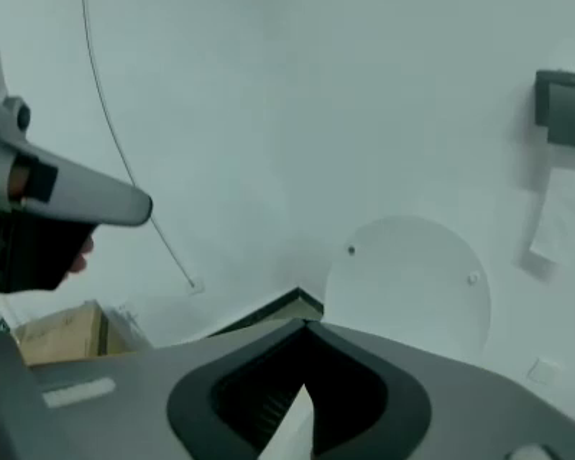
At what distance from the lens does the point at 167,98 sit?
735 millimetres

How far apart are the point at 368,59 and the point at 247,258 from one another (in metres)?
1.005

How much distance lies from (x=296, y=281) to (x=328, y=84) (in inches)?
43.03

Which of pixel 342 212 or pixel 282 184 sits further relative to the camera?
pixel 282 184

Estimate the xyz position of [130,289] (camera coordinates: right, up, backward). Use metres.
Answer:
(-0.678, -0.258, -0.829)

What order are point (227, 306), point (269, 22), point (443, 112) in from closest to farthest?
point (443, 112) < point (269, 22) < point (227, 306)

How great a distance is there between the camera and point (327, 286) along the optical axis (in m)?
0.519

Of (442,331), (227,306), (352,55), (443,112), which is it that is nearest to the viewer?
(442,331)

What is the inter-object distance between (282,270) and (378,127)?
951 mm

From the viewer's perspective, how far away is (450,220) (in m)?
0.507

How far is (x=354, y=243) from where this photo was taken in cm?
45.7

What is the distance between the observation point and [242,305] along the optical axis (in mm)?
1183

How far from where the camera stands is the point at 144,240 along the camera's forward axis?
82.9 centimetres

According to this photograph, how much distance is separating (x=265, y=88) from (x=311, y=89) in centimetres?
30.6

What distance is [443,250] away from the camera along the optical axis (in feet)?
1.094

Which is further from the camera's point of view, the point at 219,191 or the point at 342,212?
the point at 219,191

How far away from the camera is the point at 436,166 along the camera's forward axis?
0.491 metres

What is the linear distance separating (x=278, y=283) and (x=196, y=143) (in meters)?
0.883

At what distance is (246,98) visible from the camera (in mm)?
907

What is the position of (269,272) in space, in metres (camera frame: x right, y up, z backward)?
(-0.104, -0.242, -1.238)

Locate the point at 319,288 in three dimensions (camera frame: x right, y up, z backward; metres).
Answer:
(0.177, -0.326, -1.183)

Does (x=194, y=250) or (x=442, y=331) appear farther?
(x=194, y=250)

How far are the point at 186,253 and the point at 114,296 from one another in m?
0.367
